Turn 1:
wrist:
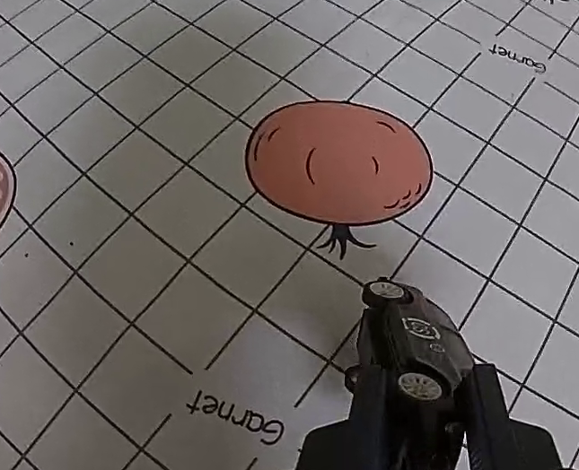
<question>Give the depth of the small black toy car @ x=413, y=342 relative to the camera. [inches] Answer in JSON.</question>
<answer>{"result_in": 4.7}</answer>
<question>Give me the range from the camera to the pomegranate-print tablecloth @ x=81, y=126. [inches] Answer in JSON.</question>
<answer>{"result_in": 8.5}</answer>
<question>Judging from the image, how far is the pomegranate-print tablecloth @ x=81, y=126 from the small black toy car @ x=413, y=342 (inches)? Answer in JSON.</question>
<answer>{"result_in": 6.5}</answer>
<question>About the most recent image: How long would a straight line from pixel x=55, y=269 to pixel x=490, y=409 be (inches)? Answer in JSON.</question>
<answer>{"result_in": 6.1}</answer>
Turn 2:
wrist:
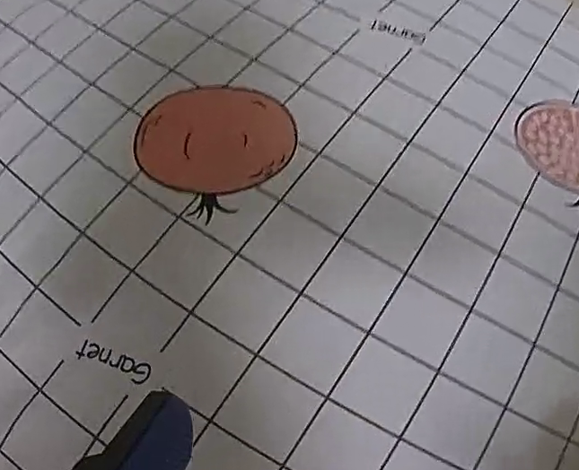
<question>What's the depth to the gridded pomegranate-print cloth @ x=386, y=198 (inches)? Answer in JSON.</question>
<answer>{"result_in": 9.0}</answer>
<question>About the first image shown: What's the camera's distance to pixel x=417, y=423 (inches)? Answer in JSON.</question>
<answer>{"result_in": 4.0}</answer>
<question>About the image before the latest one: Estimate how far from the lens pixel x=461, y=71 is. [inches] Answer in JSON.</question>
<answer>{"result_in": 9.5}</answer>
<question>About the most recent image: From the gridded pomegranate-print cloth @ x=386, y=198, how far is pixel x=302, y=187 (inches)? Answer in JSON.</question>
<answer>{"result_in": 1.4}</answer>
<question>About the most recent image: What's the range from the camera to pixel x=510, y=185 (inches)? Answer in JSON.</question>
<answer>{"result_in": 9.2}</answer>
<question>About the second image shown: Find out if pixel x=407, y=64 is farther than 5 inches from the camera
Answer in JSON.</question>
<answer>{"result": true}</answer>
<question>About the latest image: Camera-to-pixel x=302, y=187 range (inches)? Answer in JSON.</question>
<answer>{"result_in": 9.0}</answer>
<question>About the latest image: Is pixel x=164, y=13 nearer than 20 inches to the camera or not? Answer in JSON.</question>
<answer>{"result": true}</answer>
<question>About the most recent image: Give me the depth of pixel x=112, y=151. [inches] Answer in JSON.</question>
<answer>{"result_in": 9.3}</answer>
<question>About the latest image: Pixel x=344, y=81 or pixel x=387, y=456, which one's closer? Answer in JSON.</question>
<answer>{"result": "pixel x=387, y=456"}</answer>
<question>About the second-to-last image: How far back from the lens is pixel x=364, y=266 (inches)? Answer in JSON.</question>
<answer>{"result_in": 7.5}</answer>
